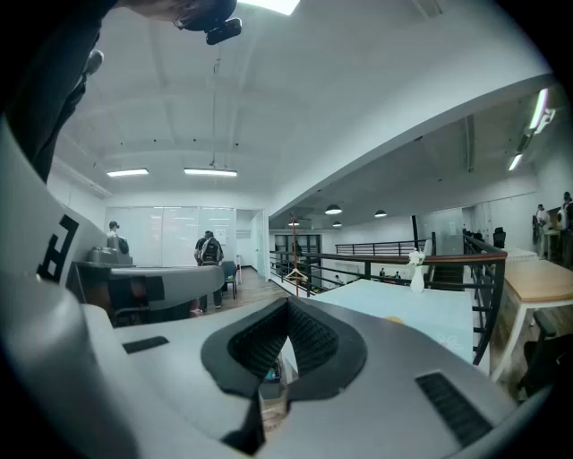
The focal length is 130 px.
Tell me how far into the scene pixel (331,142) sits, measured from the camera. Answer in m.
1.768 metres.
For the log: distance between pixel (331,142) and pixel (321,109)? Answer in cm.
75.6 centimetres.
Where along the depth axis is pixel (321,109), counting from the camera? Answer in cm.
183.1 centimetres.
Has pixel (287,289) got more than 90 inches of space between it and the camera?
Yep.
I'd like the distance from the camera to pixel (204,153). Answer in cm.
293.3 centimetres.
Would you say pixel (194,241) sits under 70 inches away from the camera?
Nope.
